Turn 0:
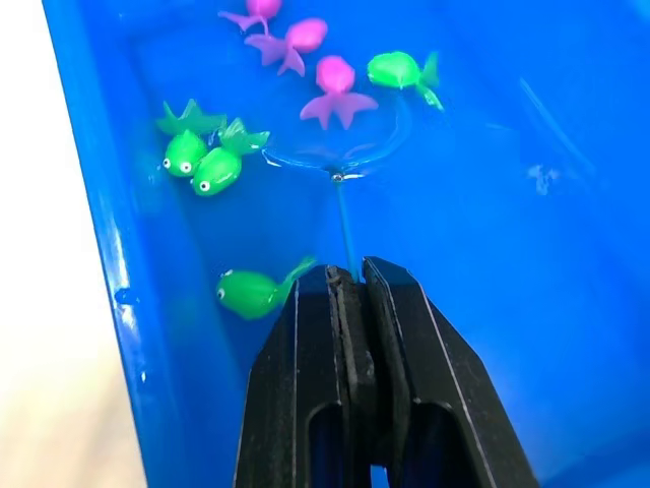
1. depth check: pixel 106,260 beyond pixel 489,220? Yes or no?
no
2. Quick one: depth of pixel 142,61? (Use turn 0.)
The distance from the camera to pixel 142,61 is 19.4 centimetres.
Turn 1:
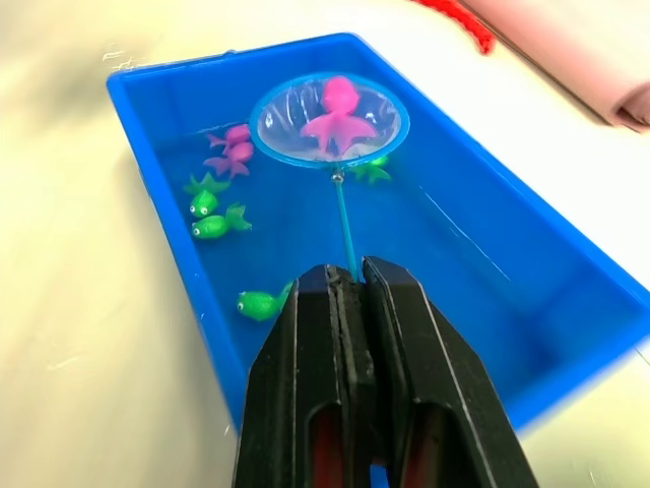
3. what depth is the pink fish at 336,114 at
The camera sees the pink fish at 336,114 at a depth of 19.5 centimetres.
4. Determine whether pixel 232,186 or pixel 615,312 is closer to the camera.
Weighing pixel 232,186 against pixel 615,312 for camera distance, the nearer is pixel 615,312.
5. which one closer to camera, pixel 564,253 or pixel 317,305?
Checking pixel 564,253 against pixel 317,305, the one with less depth is pixel 317,305.
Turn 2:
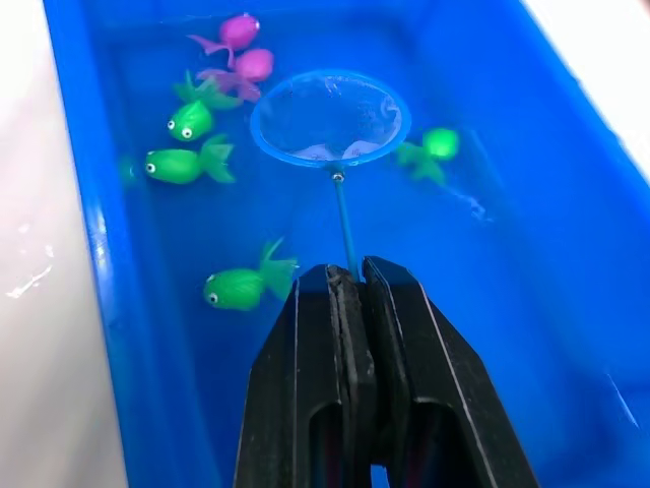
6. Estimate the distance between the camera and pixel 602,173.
Pixel 602,173 has a depth from the camera of 17.7 centimetres.
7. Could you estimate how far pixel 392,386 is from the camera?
From where the picture was taken, pixel 392,386 is about 6.1 centimetres away.
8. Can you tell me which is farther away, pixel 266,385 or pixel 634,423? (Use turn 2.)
For pixel 266,385 versus pixel 634,423, the deeper object is pixel 634,423.
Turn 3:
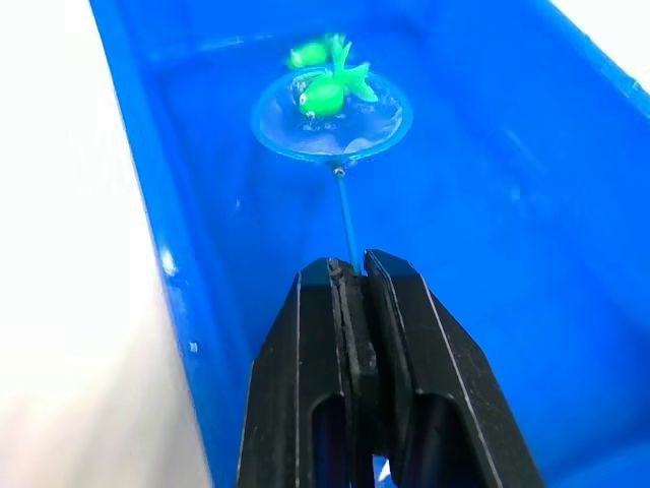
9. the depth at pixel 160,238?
The z-distance from the camera to pixel 160,238 is 12.1 centimetres.
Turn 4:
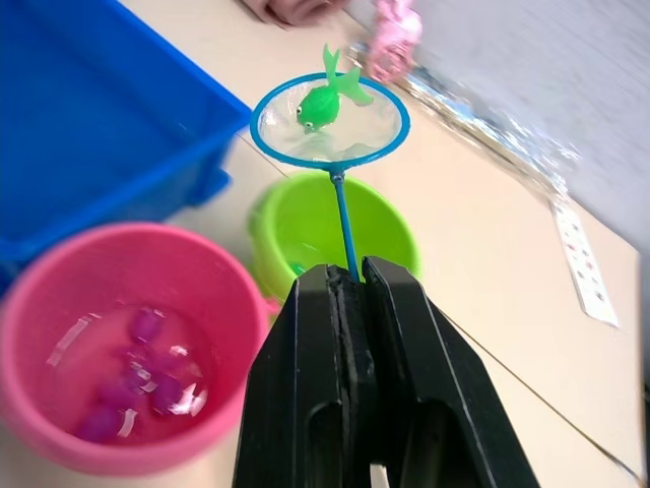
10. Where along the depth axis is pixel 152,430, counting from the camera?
The image puts pixel 152,430 at a depth of 21.4 centimetres.
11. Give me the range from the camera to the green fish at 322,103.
The range from the camera to the green fish at 322,103 is 19.6 centimetres.
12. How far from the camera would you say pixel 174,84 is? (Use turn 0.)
The distance between the lens and pixel 174,84 is 19.0 centimetres.
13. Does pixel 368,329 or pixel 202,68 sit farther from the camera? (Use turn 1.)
Measured from the camera, the farther of pixel 368,329 and pixel 202,68 is pixel 202,68.
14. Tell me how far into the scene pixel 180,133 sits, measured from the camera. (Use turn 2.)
The camera is separated from pixel 180,133 by 18.9 centimetres.
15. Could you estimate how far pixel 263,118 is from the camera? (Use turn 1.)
Pixel 263,118 is at a depth of 19.7 centimetres.
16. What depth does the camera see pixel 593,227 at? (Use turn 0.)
The depth of pixel 593,227 is 17.2 centimetres.
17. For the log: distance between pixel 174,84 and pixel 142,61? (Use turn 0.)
As the crow flies, pixel 174,84 to pixel 142,61 is 2.2 centimetres.
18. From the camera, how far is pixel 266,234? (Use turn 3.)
The image puts pixel 266,234 at a depth of 19.8 centimetres.
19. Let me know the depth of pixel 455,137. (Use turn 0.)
Looking through the camera, pixel 455,137 is about 18.7 centimetres away.
